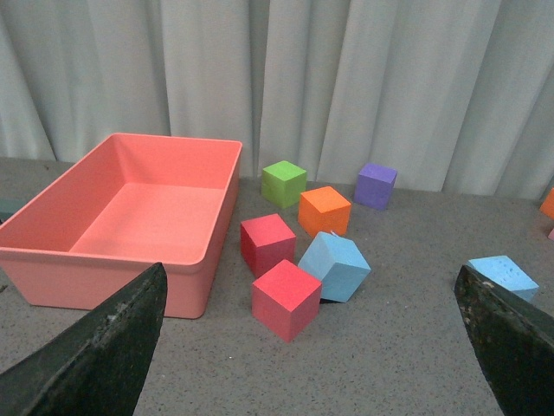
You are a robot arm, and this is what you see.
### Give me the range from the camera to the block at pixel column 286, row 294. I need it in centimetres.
Around 39.0cm

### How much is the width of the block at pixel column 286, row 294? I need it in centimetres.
Around 8.4cm

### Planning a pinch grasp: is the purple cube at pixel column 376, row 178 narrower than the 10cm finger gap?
Yes

